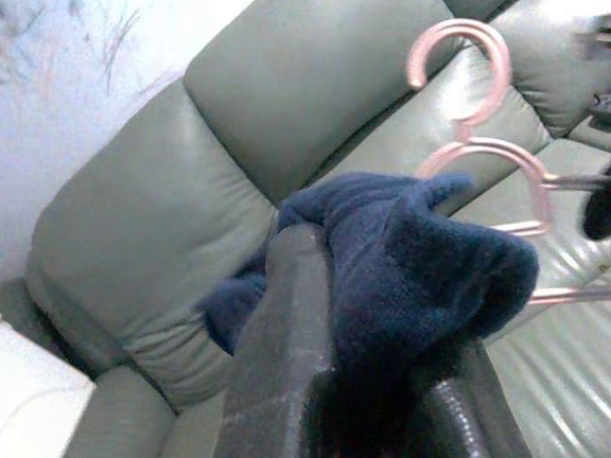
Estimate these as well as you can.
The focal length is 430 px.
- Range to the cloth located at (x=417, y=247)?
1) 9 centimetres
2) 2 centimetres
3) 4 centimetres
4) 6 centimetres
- 4
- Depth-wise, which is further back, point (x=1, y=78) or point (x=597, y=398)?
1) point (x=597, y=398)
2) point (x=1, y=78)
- 2
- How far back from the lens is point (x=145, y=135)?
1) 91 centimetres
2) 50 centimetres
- 1
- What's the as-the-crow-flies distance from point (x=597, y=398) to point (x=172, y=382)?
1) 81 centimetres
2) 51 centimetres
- 1
